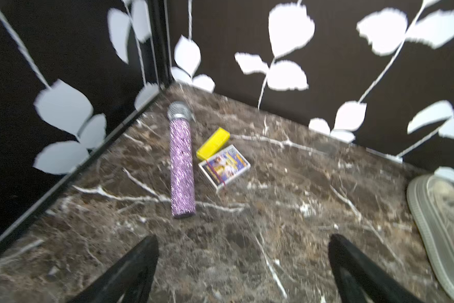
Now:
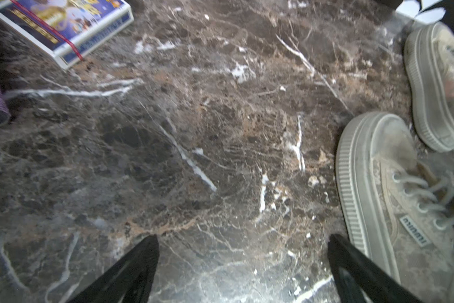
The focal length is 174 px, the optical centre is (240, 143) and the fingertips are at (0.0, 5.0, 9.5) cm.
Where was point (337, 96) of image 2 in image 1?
[384, 242]
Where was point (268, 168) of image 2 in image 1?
[325, 291]
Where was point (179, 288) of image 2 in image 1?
out of view
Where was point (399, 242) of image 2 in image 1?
out of view
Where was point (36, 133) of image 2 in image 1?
[198, 226]
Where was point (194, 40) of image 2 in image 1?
[278, 184]
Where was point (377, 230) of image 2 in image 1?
out of view
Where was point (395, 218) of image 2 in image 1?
out of view
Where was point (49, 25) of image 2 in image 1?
[217, 173]
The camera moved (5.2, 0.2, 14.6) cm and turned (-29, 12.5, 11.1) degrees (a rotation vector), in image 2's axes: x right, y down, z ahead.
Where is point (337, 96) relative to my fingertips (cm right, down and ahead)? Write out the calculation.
Same point in image 1: (384, 242)
Lens distortion: small, but non-square pixels can throw off triangulation
Estimated depth ≈ 27.1 cm
Right of the camera ≈ 15.3 cm
Down from the camera ≈ -6.9 cm
Offset = (right, down, depth) - fingertips = (15.3, -6.9, 27.1) - (0.0, 5.0, 9.5) = (15.3, -11.9, 17.6) cm
Between the fingers? no
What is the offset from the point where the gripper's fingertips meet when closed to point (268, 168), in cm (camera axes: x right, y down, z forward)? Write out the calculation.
Same point in image 1: (325, 291)
Lens distortion: small
Corrected for the turn = (325, 291) rotated by (29, -12.5, -11.1) degrees = (282, 163)
Disparity in x = 282 - 268 = 14 px
Pixels from centre = 282 - 240 = 42 px
Depth = (focal length · move right - pixels from centre · move ahead) / disparity = (174 · 5.2 - 42 · 14.6) / 14 = (904.8 - 613.2) / 14 = 291.6 / 14 = 20.8 cm
Right of the camera ≈ 3.4 cm
Down from the camera ≈ 2.7 cm
Offset = (right, down, depth) - fingertips = (3.4, 2.7, 20.8) - (0.0, 5.0, 9.5) = (3.4, -2.3, 11.3) cm
Between the fingers? no
